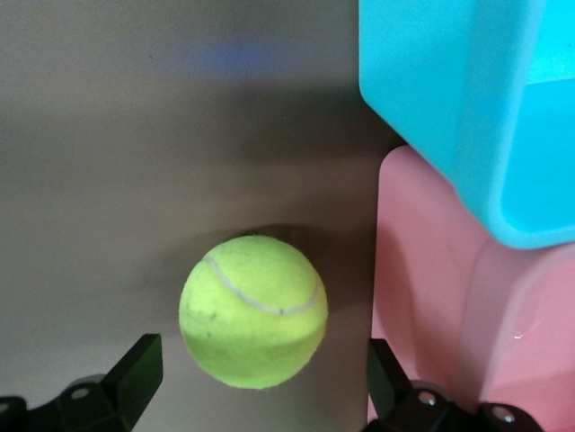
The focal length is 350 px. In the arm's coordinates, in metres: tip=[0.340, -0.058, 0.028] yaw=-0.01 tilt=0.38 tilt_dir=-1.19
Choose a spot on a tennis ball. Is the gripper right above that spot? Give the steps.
Tennis ball: at (254, 301)
Spot straight below the gripper: (266, 344)
Offset right in the image ≈ -0.005 m
Offset up in the image ≈ 0.036 m
Image right, in the arm's axes = (cos(yaw), sin(yaw)) = (cos(-0.01), sin(-0.01)) = (1.000, -0.010)
Image up, in the arm's axes = (-sin(yaw), cos(yaw)) = (0.010, 1.000)
Move = offset right × image right + offset up × image up = -0.005 × (1.000, -0.010) + 0.036 × (0.010, 1.000) = (-0.005, 0.036) m
Target = tip + move = (0.340, -0.058) + (-0.005, 0.036) = (0.335, -0.022) m
Length of the move = √((-0.005)² + 0.036²) = 0.036 m
Lined up (within 0.02 m)? 0.036 ≥ 0.02, so no
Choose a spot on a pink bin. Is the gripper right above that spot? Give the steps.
Pink bin: at (473, 314)
Spot straight below the gripper: (266, 344)
Offset right in the image ≈ 0.055 m
Offset up in the image ≈ 0.058 m
Image right, in the arm's axes = (cos(yaw), sin(yaw)) = (cos(-0.01), sin(-0.01)) = (1.000, -0.010)
Image up, in the arm's axes = (-sin(yaw), cos(yaw)) = (0.010, 1.000)
Move = offset right × image right + offset up × image up = 0.055 × (1.000, -0.010) + 0.058 × (0.010, 1.000) = (0.056, 0.057) m
Target = tip + move = (0.340, -0.058) + (0.056, 0.057) = (0.396, -0.001) m
Length of the move = √(0.056² + 0.057²) = 0.080 m
Lined up (within 0.02 m)? 0.080 ≥ 0.02, so no
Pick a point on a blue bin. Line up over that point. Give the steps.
Blue bin: at (470, 78)
Spot straight below the gripper: (266, 344)
Offset right in the image ≈ 0.038 m
Offset up in the image ≈ 0.120 m
Image right, in the arm's axes = (cos(yaw), sin(yaw)) = (cos(-0.01), sin(-0.01)) = (1.000, -0.010)
Image up, in the arm's axes = (-sin(yaw), cos(yaw)) = (0.010, 1.000)
Move = offset right × image right + offset up × image up = 0.038 × (1.000, -0.010) + 0.120 × (0.010, 1.000) = (0.039, 0.120) m
Target = tip + move = (0.340, -0.058) + (0.039, 0.120) = (0.379, 0.062) m
Length of the move = √(0.039² + 0.120²) = 0.126 m
Already lined up (within 0.02 m)? 0.126 ≥ 0.02, so no
